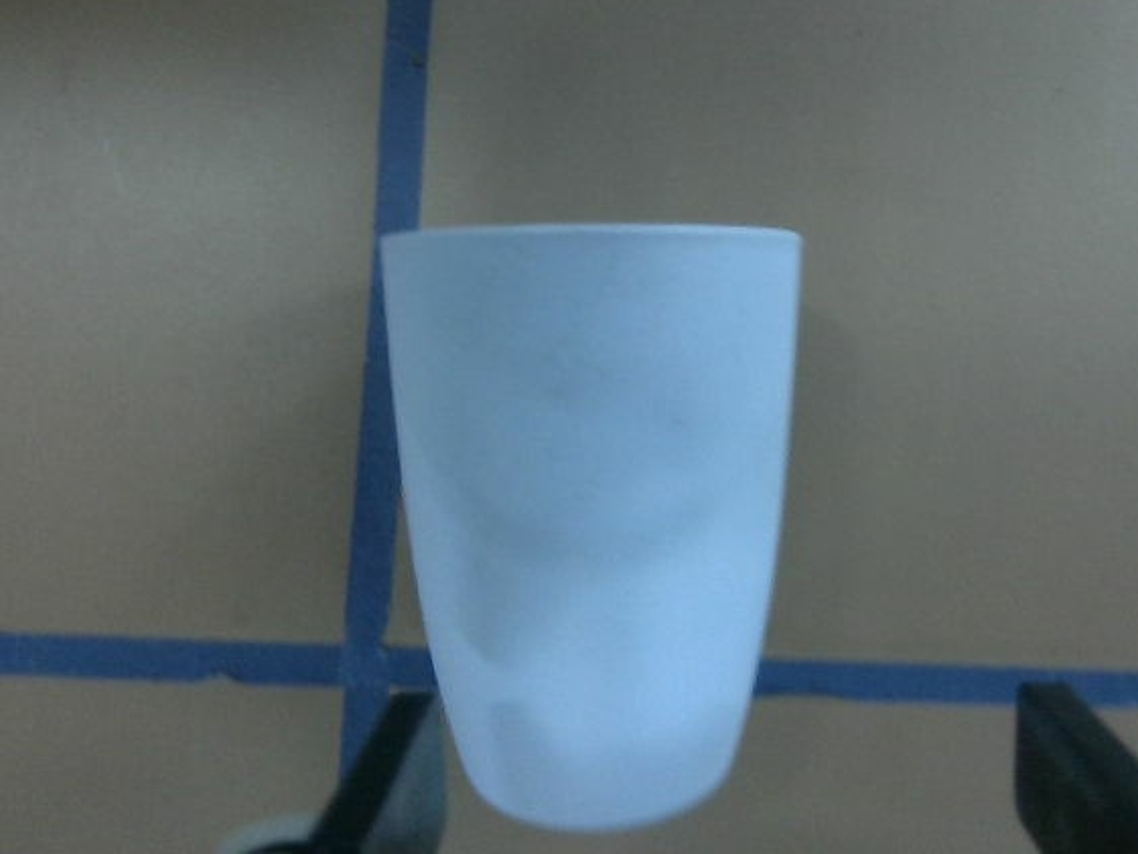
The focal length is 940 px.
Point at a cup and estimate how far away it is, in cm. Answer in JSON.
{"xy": [593, 376], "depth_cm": 14.6}
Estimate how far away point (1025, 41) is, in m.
0.233
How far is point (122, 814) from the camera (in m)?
0.208
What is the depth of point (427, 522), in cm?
16.4
